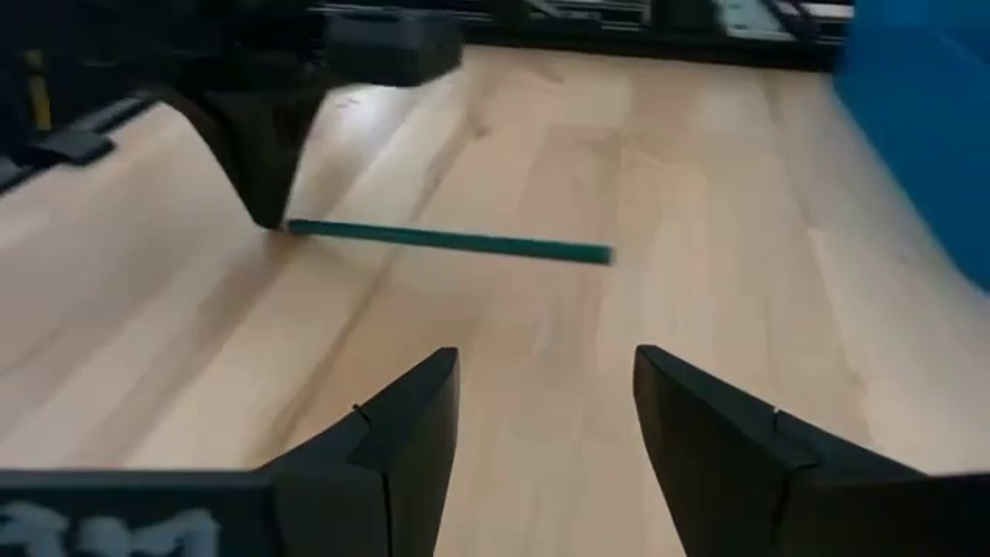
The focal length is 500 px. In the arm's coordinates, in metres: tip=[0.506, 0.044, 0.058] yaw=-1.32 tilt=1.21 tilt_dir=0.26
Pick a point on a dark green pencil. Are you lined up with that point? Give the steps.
Dark green pencil: pixel (573, 252)
Spot straight below the gripper: (535, 499)
Gap right in the picture ≈ 0.023 m
Gap up in the picture ≈ 0.112 m
Picture right, in the arm's axes = (cos(yaw), sin(yaw)) = (cos(-1.32), sin(-1.32)) = (0.248, -0.969)
Picture up, in the arm's axes = (-sin(yaw), cos(yaw)) = (0.969, 0.248)
Move = gap right · picture right + gap up · picture up = 0.023 · (0.248, -0.969) + 0.112 · (0.969, 0.248) = (0.114, 0.005) m
Target = tip + move = (0.506, 0.044) + (0.114, 0.005) = (0.620, 0.049) m
Distance to move = √(0.114² + 0.005²) = 0.114 m
Lined up (within 0.02 m)? 0.114 ≥ 0.02, so no
